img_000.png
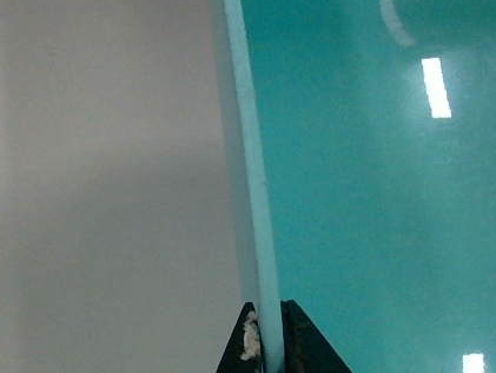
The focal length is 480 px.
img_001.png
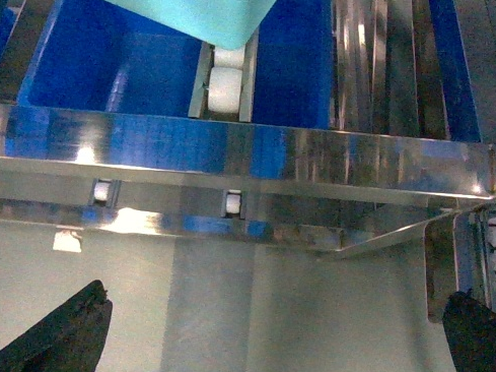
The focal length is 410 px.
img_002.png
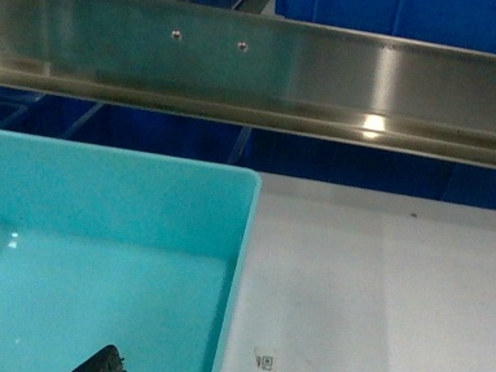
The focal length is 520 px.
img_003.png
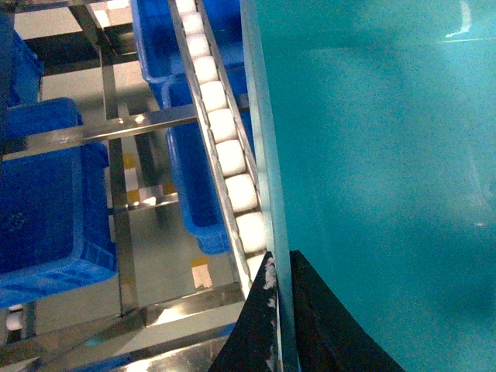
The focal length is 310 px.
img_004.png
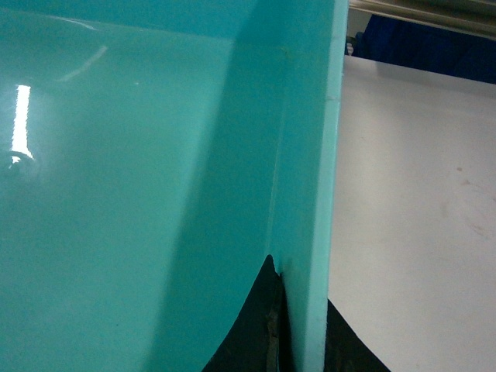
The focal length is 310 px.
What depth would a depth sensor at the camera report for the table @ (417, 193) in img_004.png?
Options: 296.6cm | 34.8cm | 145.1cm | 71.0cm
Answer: 34.8cm
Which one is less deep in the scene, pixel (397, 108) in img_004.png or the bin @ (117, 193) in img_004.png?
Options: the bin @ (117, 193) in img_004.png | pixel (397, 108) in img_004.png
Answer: the bin @ (117, 193) in img_004.png
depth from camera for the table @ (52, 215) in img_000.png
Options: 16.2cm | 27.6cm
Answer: 27.6cm
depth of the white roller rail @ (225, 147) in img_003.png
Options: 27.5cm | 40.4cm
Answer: 27.5cm
